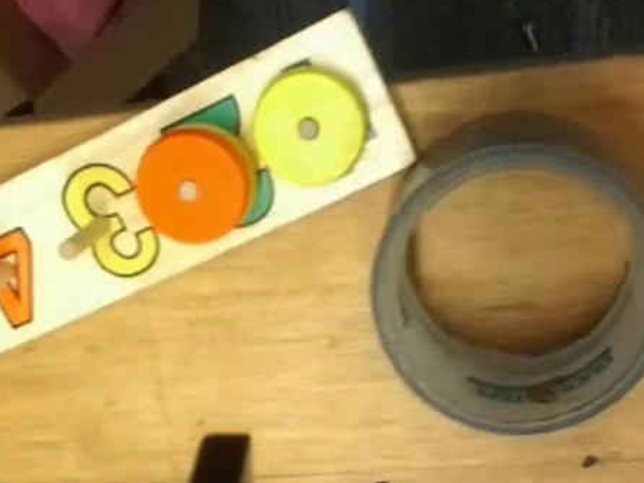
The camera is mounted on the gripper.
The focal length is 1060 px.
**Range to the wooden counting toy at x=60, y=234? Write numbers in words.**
three hundred seventy-two millimetres

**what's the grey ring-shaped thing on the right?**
it looks like a roll of duct tape.

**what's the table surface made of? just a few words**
it looks like wood

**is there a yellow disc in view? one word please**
yes

